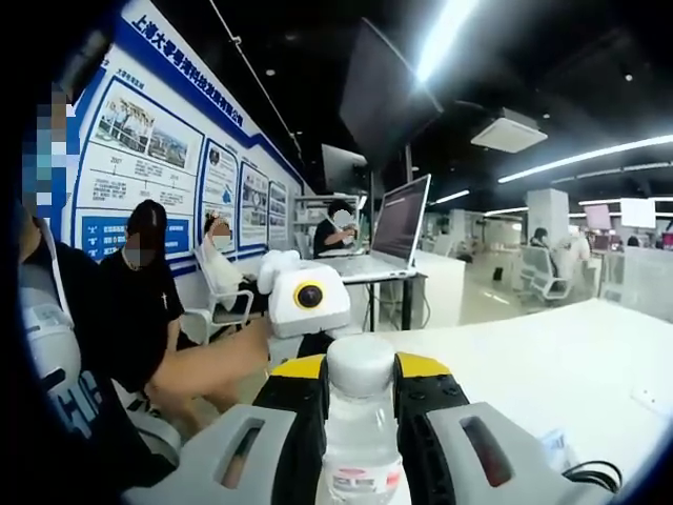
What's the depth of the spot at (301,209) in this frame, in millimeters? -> 4968 mm
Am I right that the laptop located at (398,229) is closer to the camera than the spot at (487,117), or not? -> yes
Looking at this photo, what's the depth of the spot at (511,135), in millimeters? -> 2235 mm
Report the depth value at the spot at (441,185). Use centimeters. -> 476.1 cm
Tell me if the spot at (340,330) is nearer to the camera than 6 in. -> no
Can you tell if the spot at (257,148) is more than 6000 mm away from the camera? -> no
